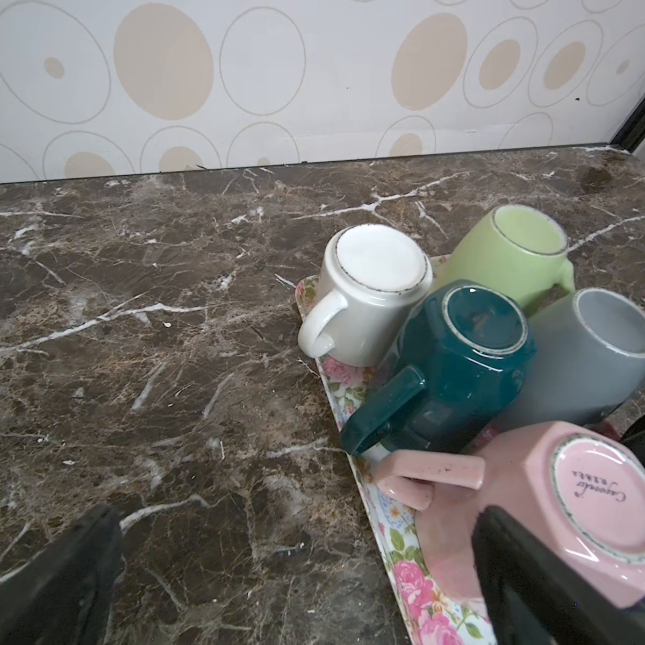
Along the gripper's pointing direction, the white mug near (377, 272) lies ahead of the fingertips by 18.6cm.
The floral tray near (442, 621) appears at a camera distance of 21.5cm.
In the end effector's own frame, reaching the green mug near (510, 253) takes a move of 15.8cm right, 1.2cm up and 19.1cm forward.
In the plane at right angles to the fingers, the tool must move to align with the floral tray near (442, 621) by 8.8cm right and 15.7cm down.
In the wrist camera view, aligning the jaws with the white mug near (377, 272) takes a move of 6.2cm right and 0.1cm up.
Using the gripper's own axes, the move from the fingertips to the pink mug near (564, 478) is 11.8cm right, 3.9cm down and 4.9cm forward.
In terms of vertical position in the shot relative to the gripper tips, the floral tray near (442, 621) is further down.
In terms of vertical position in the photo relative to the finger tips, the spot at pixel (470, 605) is further down.
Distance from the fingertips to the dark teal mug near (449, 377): 13.5cm.
